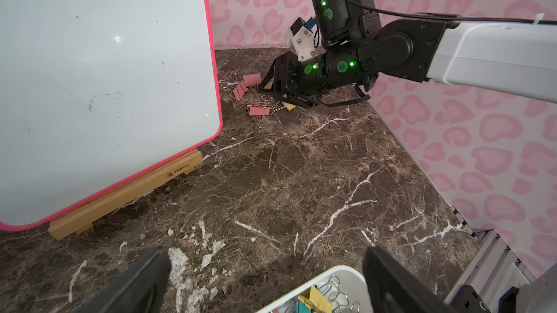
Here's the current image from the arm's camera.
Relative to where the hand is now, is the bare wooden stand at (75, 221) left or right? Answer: left
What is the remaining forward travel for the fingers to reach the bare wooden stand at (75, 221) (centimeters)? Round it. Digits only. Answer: 11
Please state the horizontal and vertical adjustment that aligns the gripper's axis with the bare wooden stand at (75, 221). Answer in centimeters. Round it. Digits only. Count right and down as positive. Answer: (-23, 10)
